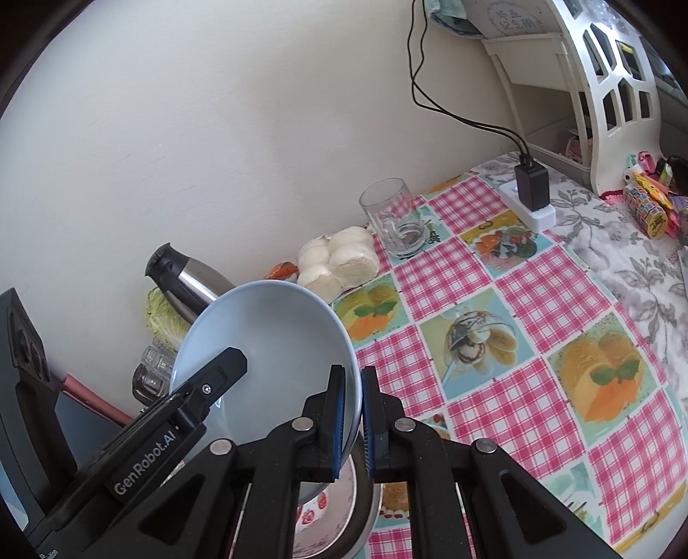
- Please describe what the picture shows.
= A black robotic gripper holds a pale bowl above a table covered with a pink checked and food-patterned cloth, on which a clear glass, some pale rounded items and a power strip are placed near a white wall.
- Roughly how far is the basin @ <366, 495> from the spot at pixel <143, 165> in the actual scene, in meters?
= 0.721
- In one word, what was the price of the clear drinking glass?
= Unknown
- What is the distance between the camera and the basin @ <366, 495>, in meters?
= 0.195
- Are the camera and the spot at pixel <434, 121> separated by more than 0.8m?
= no
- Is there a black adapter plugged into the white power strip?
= Yes, a black adapter is plugged into the white power strip.
